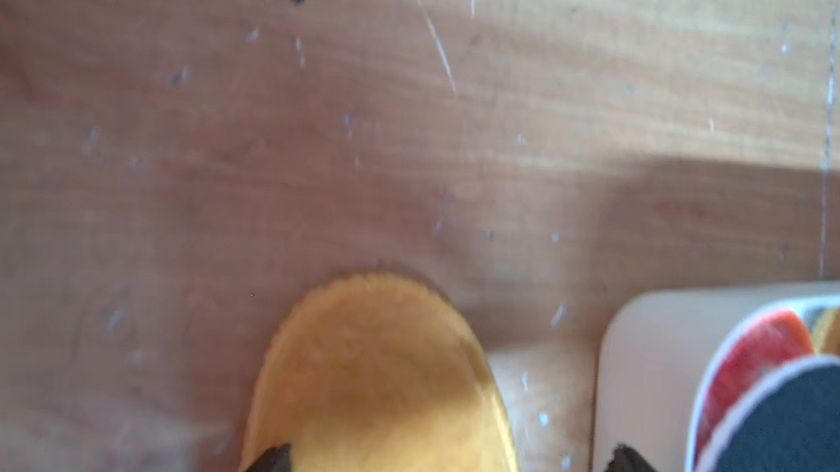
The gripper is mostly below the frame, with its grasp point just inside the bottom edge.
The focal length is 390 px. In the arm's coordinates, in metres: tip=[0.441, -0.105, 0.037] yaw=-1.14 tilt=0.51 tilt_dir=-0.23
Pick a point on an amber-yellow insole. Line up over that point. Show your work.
Amber-yellow insole: at (377, 394)
Spot straight below the gripper: (434, 447)
Gap right in the image: about -0.014 m
Gap up in the image: about 0.014 m
Image right, in the arm's axes = (cos(yaw), sin(yaw)) = (cos(-1.14), sin(-1.14)) = (0.418, -0.909)
Image up, in the arm's axes = (-sin(yaw), cos(yaw)) = (0.909, 0.418)
Move = gap right * image right + gap up * image up = -0.014 * (0.418, -0.909) + 0.014 * (0.909, 0.418) = (0.007, 0.019) m
New position = tip + move = (0.441, -0.105) + (0.007, 0.019) = (0.448, -0.086) m
Length of the move = sqrt(0.007^2 + 0.019^2) = 0.02025 m
Lined up to begin with (within 0.02 m)? 0.02025 >= 0.02, so no
